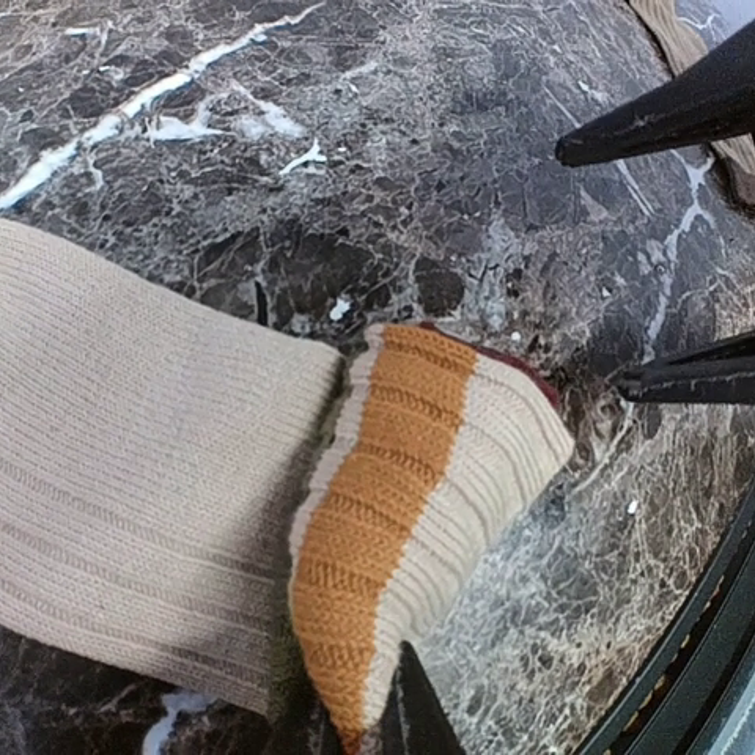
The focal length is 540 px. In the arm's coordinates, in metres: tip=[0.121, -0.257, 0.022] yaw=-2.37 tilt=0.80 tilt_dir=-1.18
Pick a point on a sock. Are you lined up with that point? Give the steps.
Sock: pixel (450, 439)
Going straight down, the gripper lands at: (334, 652)
Error right in the picture ≈ 0.009 m
Error up in the picture ≈ 0.041 m
Picture right, in the arm's axes = (cos(yaw), sin(yaw)) = (cos(-2.37), sin(-2.37)) = (-0.717, -0.697)
Picture up, in the arm's axes = (-sin(yaw), cos(yaw)) = (0.697, -0.717)
Move = error right * picture right + error up * picture up = 0.009 * (-0.717, -0.697) + 0.041 * (0.697, -0.717) = (0.022, -0.036) m
Target = tip + move = (0.121, -0.257) + (0.022, -0.036) = (0.143, -0.293) m
Distance to move = sqrt(0.022^2 + (-0.036)^2) = 0.042 m
Lined up (within 0.02 m)? 0.042 >= 0.02, so no
